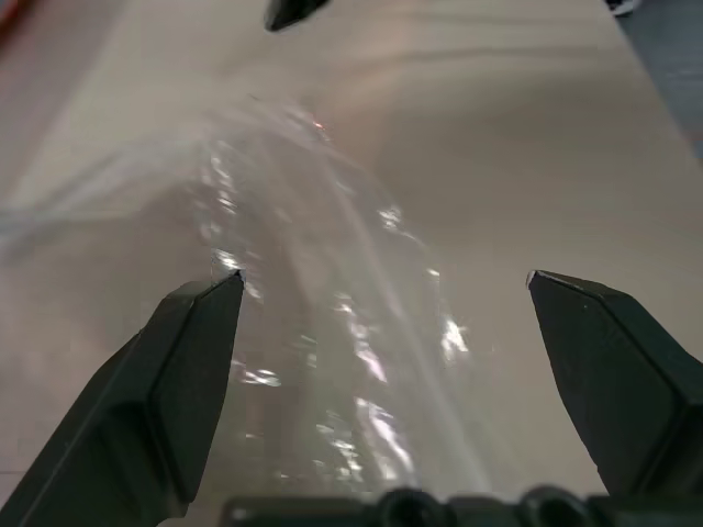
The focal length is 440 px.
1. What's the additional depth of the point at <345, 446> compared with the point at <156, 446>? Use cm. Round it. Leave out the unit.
9
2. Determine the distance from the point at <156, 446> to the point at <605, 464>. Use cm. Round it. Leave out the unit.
7
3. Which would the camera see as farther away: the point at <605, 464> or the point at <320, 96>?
point at <320, 96>
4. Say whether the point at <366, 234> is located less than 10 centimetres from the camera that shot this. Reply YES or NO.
NO
